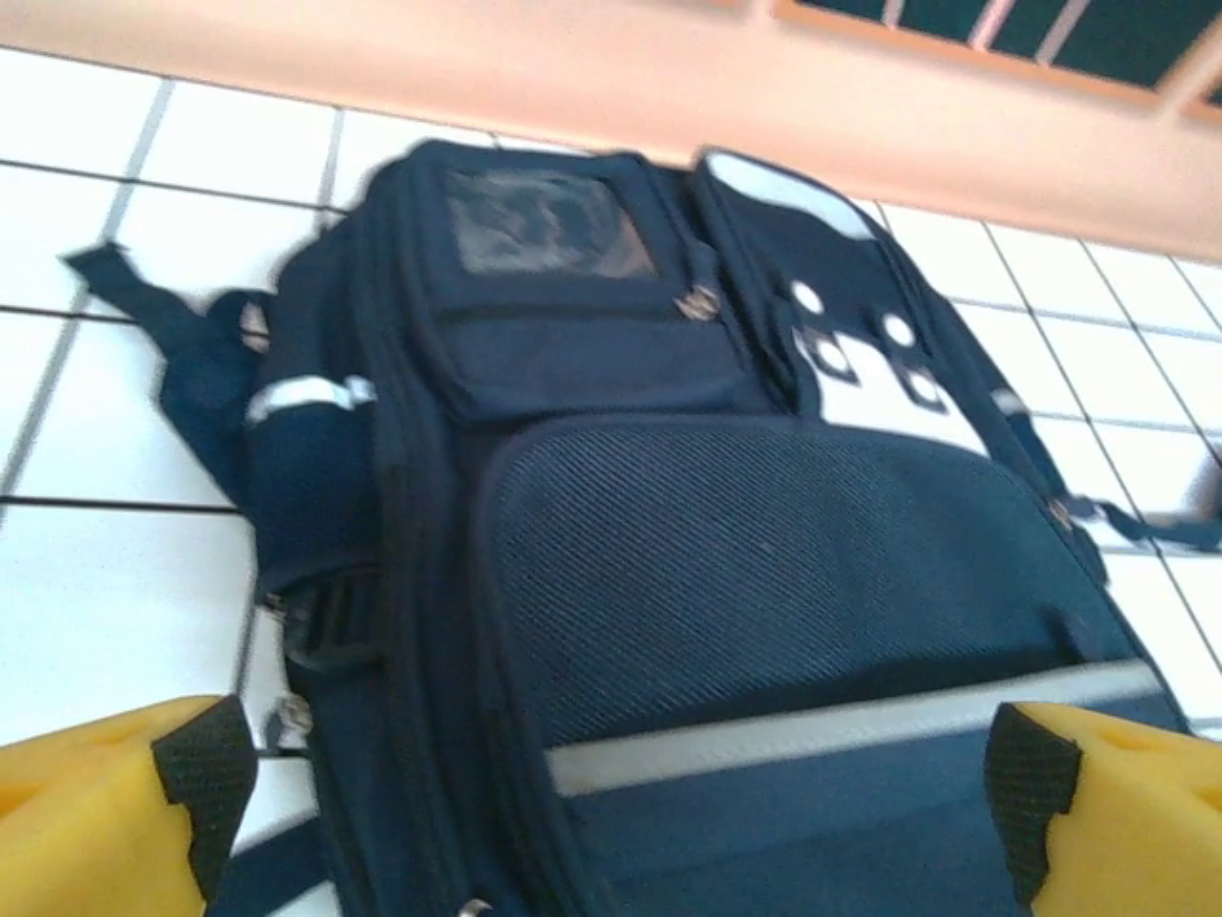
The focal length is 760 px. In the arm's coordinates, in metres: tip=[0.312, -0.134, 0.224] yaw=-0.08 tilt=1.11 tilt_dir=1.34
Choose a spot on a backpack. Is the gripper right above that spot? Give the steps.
Backpack: at (764, 554)
Going straight down, the gripper lands at: (495, 859)
Gap right in the image ≈ 0.071 m
Gap up in the image ≈ 0.082 m
Image right, in the arm's axes = (cos(yaw), sin(yaw)) = (cos(-0.08), sin(-0.08)) = (0.997, -0.080)
Image up, in the arm's axes = (-sin(yaw), cos(yaw)) = (0.080, 0.997)
Move = gap right × image right + gap up × image up = 0.071 × (0.997, -0.080) + 0.082 × (0.080, 0.997) = (0.077, 0.076) m
New position = tip + move = (0.312, -0.134) + (0.077, 0.076) = (0.389, -0.058) m
Distance to move = √(0.077² + 0.076²) = 0.108 m
Lined up (within 0.02 m)? 0.108 ≥ 0.02, so no
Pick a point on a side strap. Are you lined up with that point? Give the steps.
Side strap: at (153, 318)
Going straight down, the gripper lands at: (495, 859)
Gap right in the image ≈ -0.164 m
Gap up in the image ≈ 0.231 m
Image right, in the arm's axes = (cos(yaw), sin(yaw)) = (cos(-0.08), sin(-0.08)) = (0.997, -0.080)
Image up, in the arm's axes = (-sin(yaw), cos(yaw)) = (0.080, 0.997)
Move = gap right × image right + gap up × image up = -0.164 × (0.997, -0.080) + 0.231 × (0.080, 0.997) = (-0.145, 0.243) m
New position = tip + move = (0.312, -0.134) + (-0.145, 0.243) = (0.167, 0.109) m
Distance to move = √((-0.145)² + 0.243²) = 0.283 m
Lined up (within 0.02 m)? 0.283 ≥ 0.02, so no
